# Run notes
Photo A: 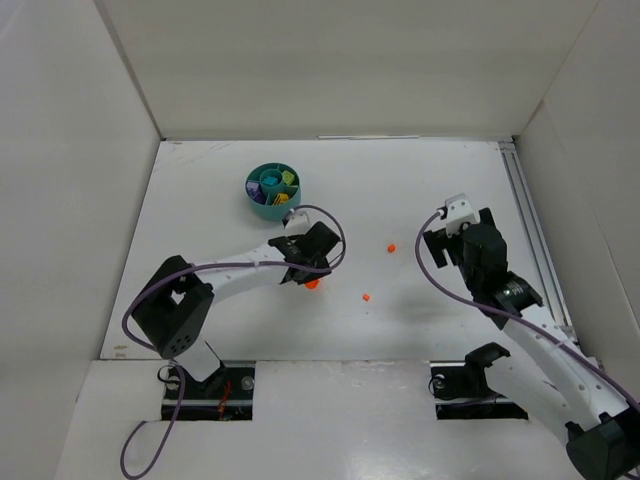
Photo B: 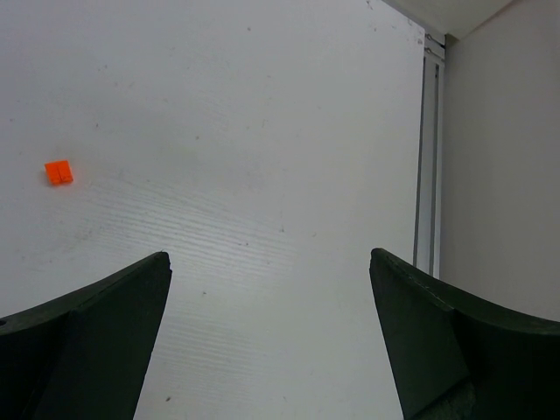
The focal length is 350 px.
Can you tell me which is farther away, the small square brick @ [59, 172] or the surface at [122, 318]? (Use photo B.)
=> The small square brick @ [59, 172]
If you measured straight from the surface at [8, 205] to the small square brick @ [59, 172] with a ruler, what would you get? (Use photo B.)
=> 4.3 centimeters
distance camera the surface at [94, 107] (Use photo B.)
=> 30.0 centimeters
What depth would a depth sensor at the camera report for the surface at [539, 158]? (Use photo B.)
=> 41.0 centimeters
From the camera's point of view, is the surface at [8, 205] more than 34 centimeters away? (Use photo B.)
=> No
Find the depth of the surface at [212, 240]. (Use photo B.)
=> 31.9 centimeters
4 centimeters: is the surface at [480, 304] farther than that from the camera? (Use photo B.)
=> Yes
